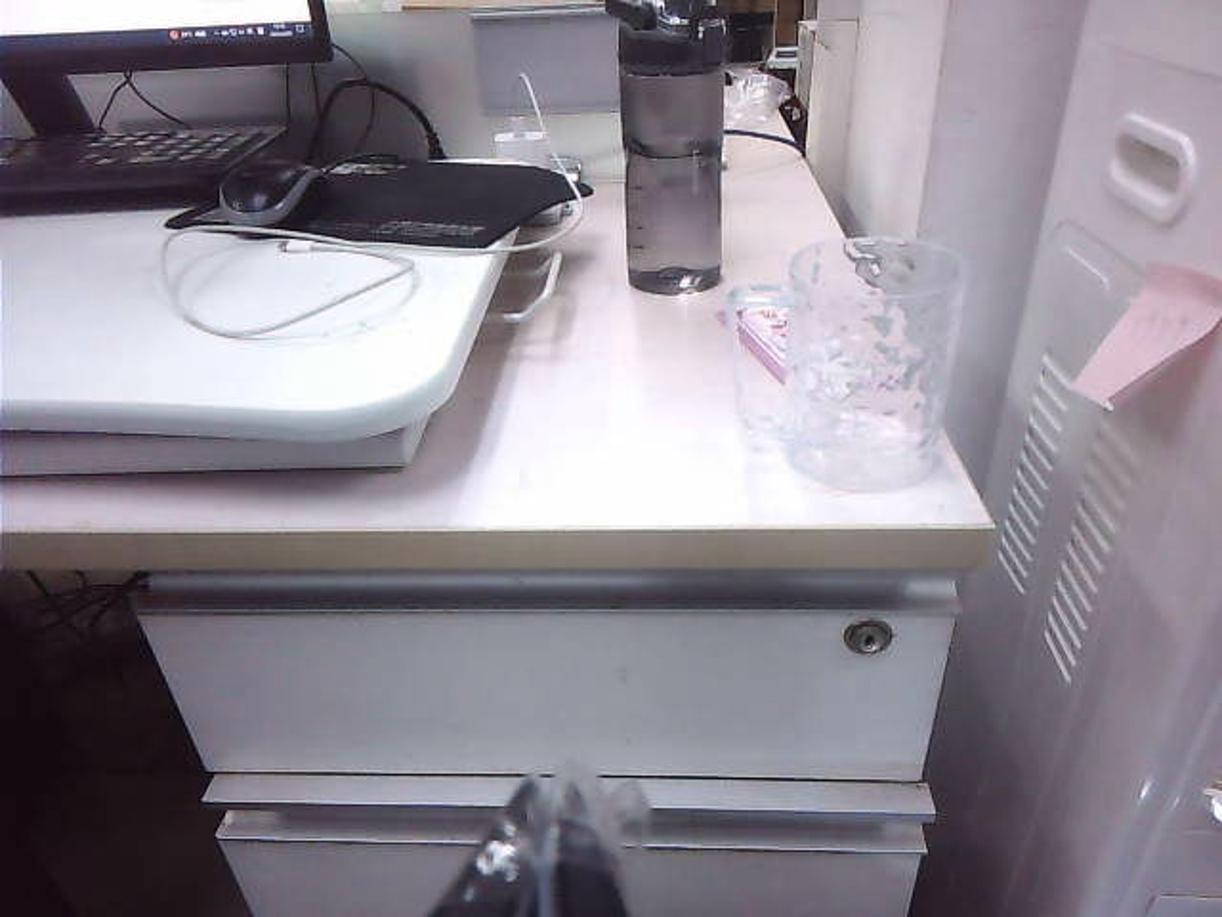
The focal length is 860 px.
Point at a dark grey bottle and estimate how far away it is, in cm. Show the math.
Location: (673, 163)
Edges: (625, 149), (722, 141)
Span in the image = sqrt((722 - 625)**2 + (149 - 141)**2) = 97 px
Physical span ~ 6.7 cm
Depth = focal length * physical span / span in the image = 860 * 6.7 / 97 = 59.4 cm
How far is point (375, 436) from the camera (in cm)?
42.6
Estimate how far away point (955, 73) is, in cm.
56.4
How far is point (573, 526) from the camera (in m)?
0.398
